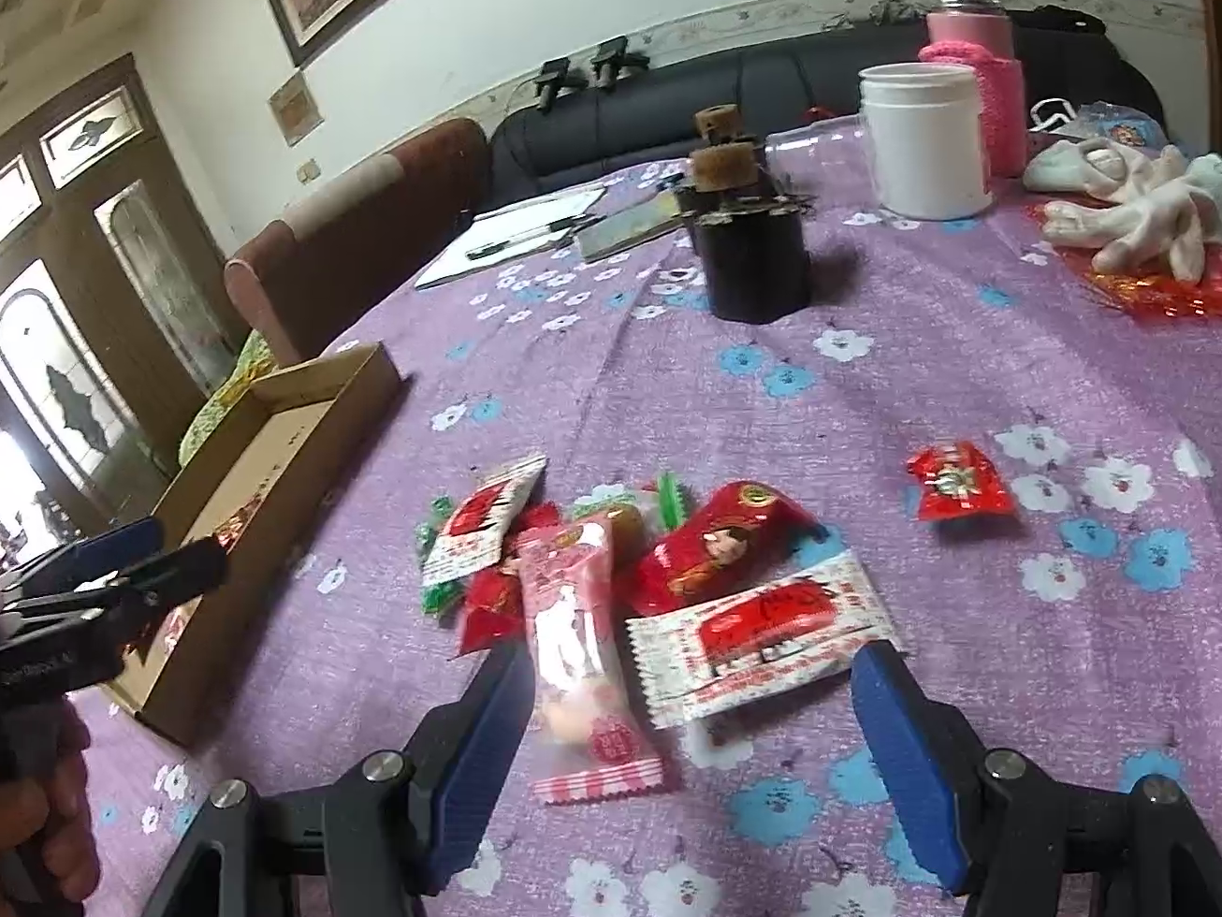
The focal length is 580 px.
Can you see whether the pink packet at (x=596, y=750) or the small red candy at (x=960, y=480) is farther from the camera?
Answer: the small red candy
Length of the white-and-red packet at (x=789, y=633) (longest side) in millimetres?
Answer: around 72 millimeters
